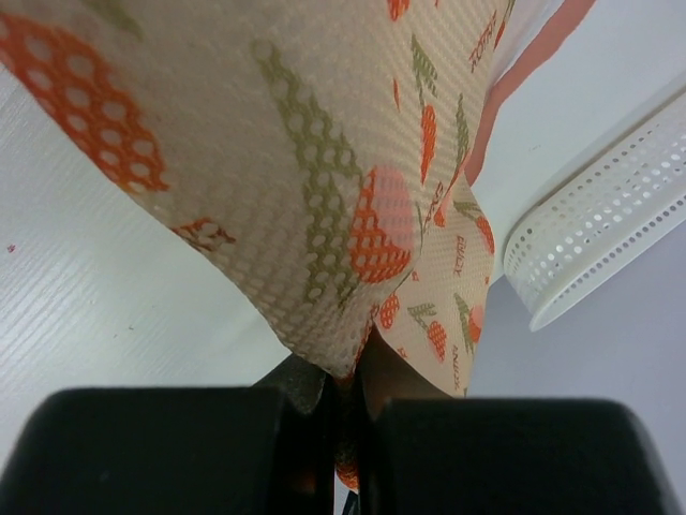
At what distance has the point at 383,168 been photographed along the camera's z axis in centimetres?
8.6

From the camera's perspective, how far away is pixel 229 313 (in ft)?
0.876

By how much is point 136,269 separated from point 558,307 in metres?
0.558

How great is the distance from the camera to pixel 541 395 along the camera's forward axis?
614mm

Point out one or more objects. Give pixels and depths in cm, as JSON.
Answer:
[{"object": "white lattice basket", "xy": [600, 230], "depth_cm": 40.3}]

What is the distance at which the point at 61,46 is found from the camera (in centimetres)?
4.8

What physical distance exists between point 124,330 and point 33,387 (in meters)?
0.053

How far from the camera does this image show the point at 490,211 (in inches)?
15.33

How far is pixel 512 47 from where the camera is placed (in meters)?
0.223

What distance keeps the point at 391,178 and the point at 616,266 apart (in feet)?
2.024

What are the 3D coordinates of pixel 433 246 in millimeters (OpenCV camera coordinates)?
(41, -6, 206)

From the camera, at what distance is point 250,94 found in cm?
6.1

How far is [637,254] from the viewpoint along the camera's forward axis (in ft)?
1.907

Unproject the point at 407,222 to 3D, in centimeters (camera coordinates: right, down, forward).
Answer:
(1.3, -0.8, 9.5)

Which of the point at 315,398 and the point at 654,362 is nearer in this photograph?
the point at 315,398

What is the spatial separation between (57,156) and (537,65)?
0.828 ft

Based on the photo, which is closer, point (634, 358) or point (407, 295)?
point (407, 295)

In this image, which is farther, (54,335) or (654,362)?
(654,362)
